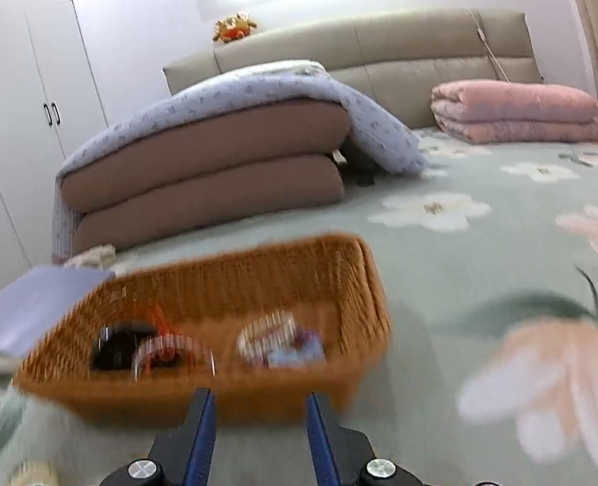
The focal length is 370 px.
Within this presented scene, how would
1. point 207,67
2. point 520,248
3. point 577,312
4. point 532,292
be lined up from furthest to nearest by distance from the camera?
point 207,67 > point 520,248 > point 532,292 > point 577,312

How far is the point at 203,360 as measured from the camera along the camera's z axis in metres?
0.256

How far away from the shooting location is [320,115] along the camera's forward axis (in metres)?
0.668

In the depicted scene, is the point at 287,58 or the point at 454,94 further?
the point at 287,58

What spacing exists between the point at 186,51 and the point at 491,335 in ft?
6.677

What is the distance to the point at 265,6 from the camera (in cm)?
165.3

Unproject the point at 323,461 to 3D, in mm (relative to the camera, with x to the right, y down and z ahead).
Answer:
(8, 56, 82)

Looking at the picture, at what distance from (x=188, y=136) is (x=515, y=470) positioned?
0.706 m

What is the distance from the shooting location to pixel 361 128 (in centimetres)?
69.2

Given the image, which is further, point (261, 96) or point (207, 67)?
point (207, 67)

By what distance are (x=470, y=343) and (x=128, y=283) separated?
1.094 ft

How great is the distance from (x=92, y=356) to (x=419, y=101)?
66.26 inches

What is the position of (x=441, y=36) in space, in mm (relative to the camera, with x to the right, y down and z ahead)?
(696, -1018, 1471)

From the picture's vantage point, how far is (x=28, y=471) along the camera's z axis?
181mm

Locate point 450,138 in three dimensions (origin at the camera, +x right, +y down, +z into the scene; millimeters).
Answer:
(575, -414, 1280)

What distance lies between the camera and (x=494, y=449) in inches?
6.28

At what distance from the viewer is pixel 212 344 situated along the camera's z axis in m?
0.307

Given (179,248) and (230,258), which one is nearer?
(230,258)

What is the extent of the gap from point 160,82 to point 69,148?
62.4 centimetres

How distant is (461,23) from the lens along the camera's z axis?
1.436 metres

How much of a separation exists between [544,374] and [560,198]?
17.96 inches

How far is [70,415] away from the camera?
9.91 inches

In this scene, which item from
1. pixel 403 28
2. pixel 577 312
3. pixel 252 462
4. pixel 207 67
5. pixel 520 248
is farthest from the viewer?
pixel 207 67
